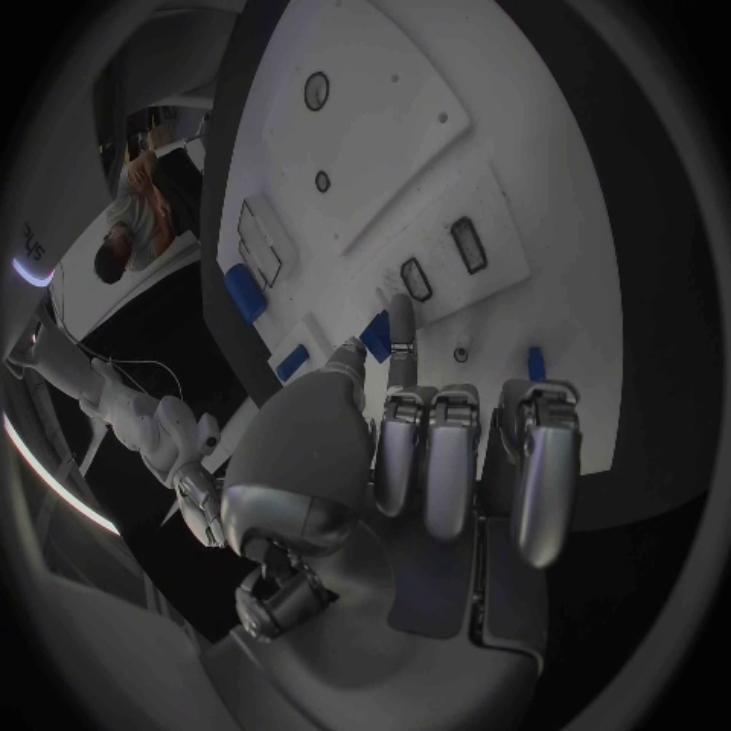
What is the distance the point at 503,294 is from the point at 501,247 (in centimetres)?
2.5

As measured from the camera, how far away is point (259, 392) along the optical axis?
0.540 meters

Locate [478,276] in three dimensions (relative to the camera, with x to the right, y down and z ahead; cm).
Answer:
(6.1, -4.0, 10.3)

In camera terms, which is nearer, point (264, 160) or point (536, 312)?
point (536, 312)

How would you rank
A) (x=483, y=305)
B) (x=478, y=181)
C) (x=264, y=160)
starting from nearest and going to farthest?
(x=478, y=181), (x=483, y=305), (x=264, y=160)

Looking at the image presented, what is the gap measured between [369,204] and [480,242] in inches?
2.73

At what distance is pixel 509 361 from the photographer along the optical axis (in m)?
0.122

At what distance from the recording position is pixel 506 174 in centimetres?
7.3

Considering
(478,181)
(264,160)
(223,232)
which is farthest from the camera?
(223,232)

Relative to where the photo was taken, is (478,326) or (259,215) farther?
(259,215)

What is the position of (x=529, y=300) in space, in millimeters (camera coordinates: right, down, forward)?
(92, -30, 97)

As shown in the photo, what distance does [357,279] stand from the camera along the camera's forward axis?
15.5cm

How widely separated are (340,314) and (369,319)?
0.036 meters

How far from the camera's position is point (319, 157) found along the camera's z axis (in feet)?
0.380

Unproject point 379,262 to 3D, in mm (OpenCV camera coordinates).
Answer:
(7, -56, 136)

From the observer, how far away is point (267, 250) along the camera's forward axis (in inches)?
6.96

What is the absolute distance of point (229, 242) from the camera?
0.240 metres

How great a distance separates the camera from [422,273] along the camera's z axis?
12.2 centimetres

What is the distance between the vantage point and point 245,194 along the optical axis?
6.93 inches

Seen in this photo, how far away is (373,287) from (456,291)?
60 millimetres

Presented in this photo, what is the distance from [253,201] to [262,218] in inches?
0.72

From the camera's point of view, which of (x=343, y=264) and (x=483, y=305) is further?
(x=343, y=264)
